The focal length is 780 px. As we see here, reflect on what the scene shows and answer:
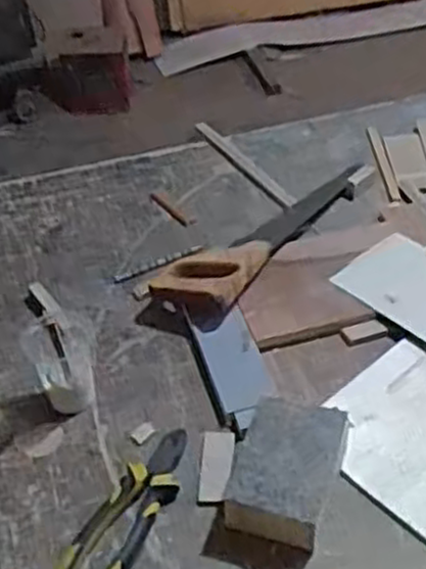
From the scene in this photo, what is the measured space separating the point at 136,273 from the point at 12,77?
2.015 metres

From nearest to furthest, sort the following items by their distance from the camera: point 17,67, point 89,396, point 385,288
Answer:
point 89,396, point 385,288, point 17,67

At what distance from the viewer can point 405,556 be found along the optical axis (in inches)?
27.26

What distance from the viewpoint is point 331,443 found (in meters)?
0.710

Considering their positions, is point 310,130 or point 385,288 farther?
point 310,130

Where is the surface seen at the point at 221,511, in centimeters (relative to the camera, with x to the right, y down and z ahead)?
(0.8, 21.0, 73.5)

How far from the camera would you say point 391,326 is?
0.888 metres

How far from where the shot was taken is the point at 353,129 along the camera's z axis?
49.75 inches

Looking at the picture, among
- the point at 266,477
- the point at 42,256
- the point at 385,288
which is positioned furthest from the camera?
the point at 42,256

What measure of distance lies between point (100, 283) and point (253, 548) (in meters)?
0.418

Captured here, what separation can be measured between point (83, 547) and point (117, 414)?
0.502 ft

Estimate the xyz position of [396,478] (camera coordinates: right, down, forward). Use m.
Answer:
(0.176, 0.186, 0.748)

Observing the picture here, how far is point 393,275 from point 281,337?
0.556ft

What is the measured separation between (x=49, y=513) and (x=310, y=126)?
78.8cm

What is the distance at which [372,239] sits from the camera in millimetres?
1003

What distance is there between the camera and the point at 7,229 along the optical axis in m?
1.092

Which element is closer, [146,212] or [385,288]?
[385,288]

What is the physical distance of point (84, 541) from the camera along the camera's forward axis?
0.720 metres

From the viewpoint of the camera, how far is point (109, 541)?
0.717 m

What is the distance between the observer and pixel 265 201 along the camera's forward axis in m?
1.084

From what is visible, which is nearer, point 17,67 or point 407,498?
point 407,498

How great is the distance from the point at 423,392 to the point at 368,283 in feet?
0.577

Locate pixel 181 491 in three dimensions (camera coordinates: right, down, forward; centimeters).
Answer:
(-2.9, 19.4, 74.6)
